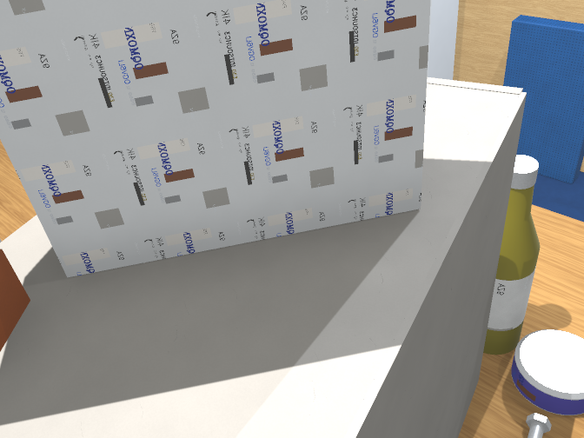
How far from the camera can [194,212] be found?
29.3cm

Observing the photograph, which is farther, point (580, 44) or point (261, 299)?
point (580, 44)

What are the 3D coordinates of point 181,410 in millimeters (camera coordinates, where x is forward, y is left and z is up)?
(234, 46, -79)

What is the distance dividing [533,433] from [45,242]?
47.0cm

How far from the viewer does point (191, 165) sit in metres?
0.275

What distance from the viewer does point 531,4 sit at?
2.120 meters

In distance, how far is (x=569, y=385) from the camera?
56.3cm

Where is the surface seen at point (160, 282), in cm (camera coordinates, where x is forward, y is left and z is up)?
(29.4, 6.9, -3.3)

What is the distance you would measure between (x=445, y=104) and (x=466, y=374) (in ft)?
0.778

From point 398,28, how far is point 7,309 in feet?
0.745

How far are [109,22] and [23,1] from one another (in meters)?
0.033

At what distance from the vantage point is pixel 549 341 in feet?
1.981

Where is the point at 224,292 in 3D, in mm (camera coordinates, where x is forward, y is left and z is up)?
(284, 34, -37)

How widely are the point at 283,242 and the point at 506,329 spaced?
15.50 inches

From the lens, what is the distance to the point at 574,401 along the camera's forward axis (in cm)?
55.7

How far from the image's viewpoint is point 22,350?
0.877ft

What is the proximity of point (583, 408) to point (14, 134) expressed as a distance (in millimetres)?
558

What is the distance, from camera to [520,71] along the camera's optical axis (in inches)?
85.72

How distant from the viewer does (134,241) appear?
29.7 centimetres
